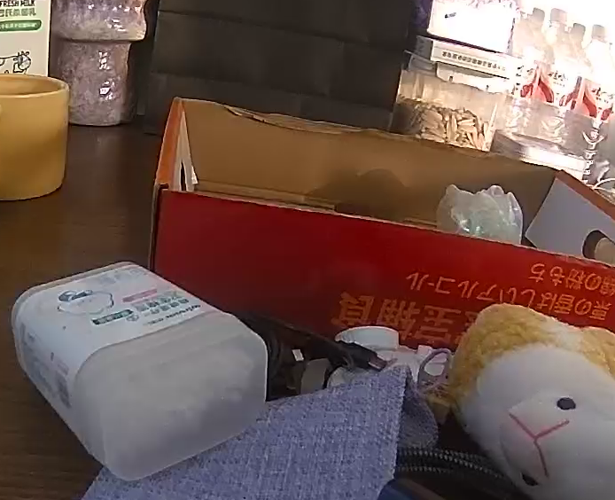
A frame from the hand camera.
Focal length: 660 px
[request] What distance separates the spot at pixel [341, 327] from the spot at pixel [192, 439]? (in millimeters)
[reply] 119 mm
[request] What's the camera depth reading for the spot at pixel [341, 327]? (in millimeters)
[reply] 315 mm
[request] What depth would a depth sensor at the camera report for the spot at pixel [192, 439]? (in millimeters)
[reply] 211 mm
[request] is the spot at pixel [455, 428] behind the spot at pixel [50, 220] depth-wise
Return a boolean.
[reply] False
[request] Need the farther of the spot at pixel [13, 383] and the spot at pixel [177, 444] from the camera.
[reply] The spot at pixel [13, 383]
